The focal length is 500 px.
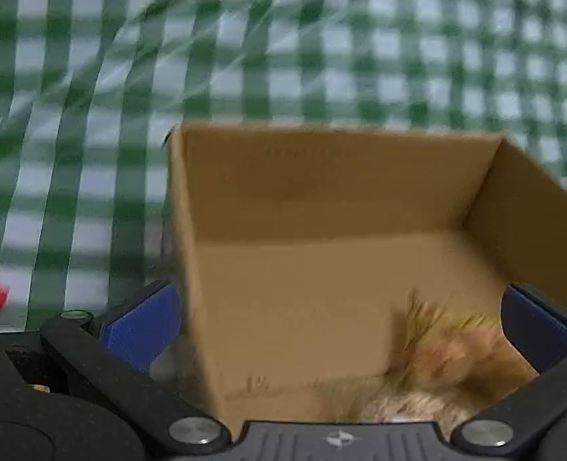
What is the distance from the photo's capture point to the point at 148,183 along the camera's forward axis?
17.42 inches

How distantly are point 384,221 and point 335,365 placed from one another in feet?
0.458

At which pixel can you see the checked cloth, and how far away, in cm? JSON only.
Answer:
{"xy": [24, 120], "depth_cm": 41.5}

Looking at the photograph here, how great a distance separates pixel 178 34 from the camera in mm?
479

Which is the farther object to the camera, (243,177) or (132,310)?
(243,177)

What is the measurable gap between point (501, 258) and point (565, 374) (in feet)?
1.196

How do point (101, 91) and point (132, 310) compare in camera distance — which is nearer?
point (132, 310)

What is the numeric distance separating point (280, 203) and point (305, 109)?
17.3cm

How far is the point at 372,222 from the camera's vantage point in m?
0.402

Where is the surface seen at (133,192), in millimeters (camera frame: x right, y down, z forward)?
(-136, -32, 435)

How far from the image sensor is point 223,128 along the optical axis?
0.319 meters

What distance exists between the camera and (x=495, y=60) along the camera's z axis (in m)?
0.580

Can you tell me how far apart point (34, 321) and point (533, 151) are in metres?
0.592

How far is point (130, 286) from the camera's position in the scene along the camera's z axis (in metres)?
0.370

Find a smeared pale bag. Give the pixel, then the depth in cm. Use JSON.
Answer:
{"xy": [438, 381], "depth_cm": 29.1}

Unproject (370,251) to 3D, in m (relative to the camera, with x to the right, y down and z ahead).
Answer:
(0.071, 0.018, 0.408)

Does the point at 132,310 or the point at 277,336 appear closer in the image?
the point at 132,310

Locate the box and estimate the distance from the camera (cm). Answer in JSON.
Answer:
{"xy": [331, 187], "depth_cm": 36.9}

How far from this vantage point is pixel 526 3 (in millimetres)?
586

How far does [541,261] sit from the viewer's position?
14.44 inches
